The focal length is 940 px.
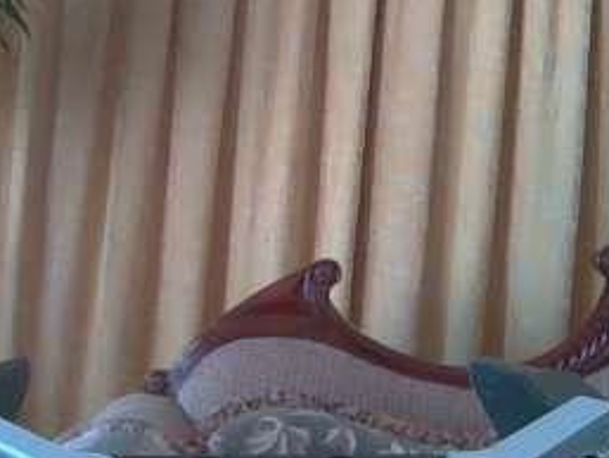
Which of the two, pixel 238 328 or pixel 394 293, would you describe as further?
pixel 394 293

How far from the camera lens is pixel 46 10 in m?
2.437

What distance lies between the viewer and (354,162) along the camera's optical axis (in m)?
2.427

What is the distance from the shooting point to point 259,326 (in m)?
1.906

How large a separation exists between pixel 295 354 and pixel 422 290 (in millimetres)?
655

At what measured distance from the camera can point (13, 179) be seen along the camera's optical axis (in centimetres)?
245.1

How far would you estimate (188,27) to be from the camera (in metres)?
2.441

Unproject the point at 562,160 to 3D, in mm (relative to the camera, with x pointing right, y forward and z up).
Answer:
(633, 2379, 174)

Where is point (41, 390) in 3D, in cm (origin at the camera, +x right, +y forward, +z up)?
(-69.5, 243.6, -42.5)

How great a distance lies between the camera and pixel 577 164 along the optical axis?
2.381 metres

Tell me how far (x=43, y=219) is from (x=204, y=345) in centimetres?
81.1

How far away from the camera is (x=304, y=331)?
1.896 meters

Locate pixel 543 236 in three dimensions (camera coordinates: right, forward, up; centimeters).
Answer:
(58.8, 239.9, -1.4)

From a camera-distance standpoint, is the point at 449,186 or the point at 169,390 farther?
the point at 449,186

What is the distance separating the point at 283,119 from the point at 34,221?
2.370ft

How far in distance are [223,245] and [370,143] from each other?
0.469 metres

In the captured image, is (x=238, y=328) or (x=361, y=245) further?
(x=361, y=245)

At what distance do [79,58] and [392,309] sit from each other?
1.057 m

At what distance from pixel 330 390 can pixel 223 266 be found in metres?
0.756

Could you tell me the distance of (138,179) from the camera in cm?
247.4

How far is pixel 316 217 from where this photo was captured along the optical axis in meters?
2.461
